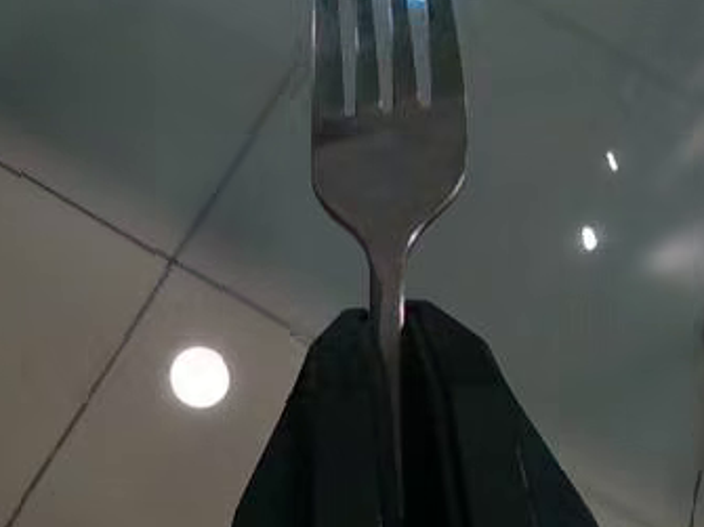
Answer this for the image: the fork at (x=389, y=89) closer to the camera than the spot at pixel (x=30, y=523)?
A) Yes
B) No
A)
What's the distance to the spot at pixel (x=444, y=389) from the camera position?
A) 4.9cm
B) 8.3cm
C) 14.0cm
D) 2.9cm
B)
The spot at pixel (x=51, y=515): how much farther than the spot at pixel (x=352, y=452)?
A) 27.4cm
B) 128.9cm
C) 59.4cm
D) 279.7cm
C)
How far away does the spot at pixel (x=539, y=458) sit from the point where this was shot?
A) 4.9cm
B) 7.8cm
B)
